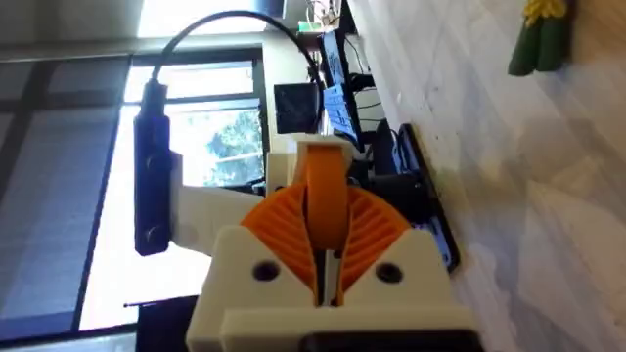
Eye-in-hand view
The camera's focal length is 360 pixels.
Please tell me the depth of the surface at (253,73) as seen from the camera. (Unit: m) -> About 3.08 meters
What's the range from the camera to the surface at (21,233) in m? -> About 2.00 meters
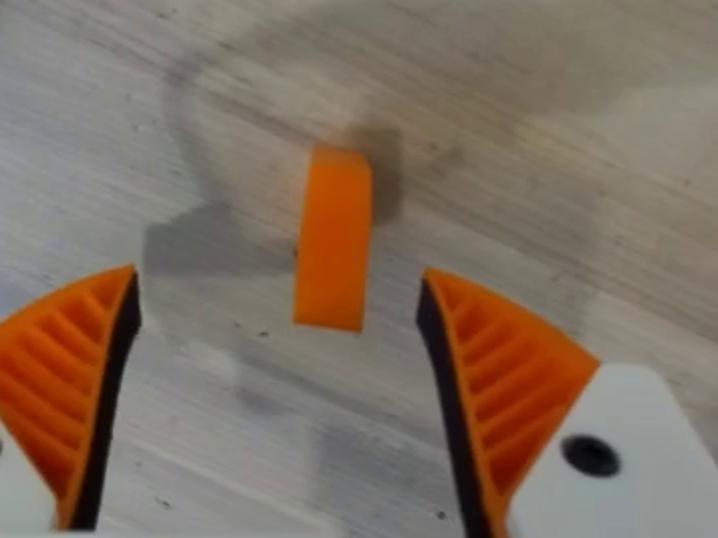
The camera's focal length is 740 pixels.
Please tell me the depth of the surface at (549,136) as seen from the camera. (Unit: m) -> About 0.28 meters
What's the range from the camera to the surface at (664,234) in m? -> About 0.30 meters
